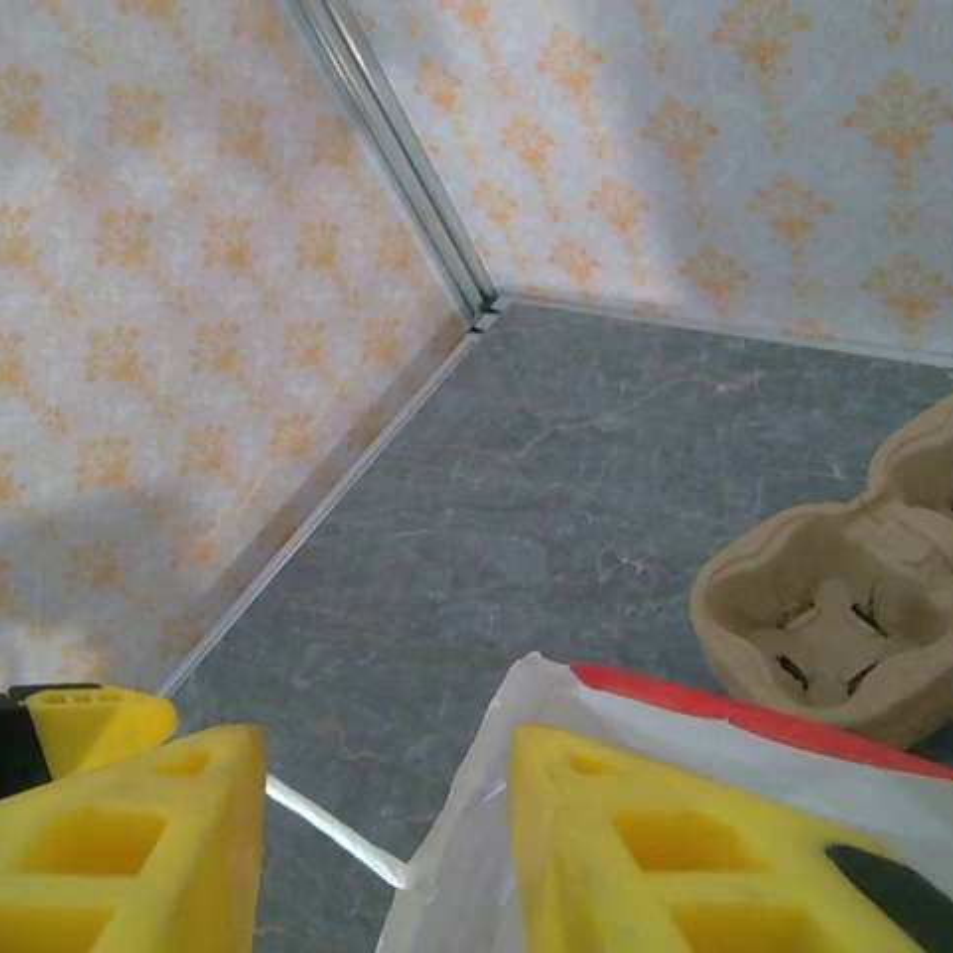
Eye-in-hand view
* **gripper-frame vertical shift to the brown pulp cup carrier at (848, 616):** down 7 in
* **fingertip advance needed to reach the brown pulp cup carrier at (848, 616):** 10 in
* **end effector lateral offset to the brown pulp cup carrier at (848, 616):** right 9 in
